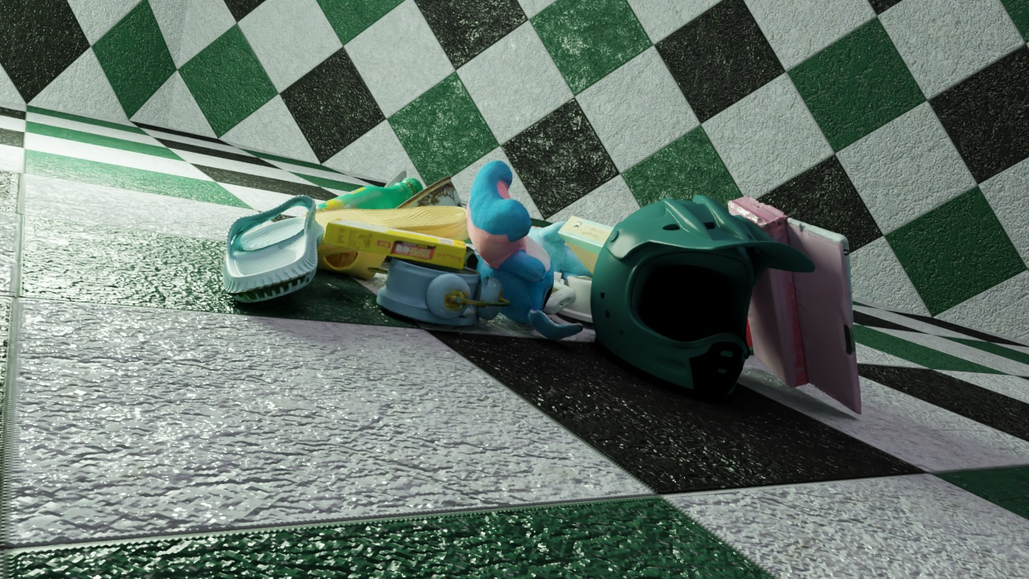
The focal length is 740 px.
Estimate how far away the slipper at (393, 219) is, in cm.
95.2
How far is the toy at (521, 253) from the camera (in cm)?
86.4
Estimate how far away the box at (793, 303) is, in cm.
84.4
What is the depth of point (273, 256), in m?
0.760
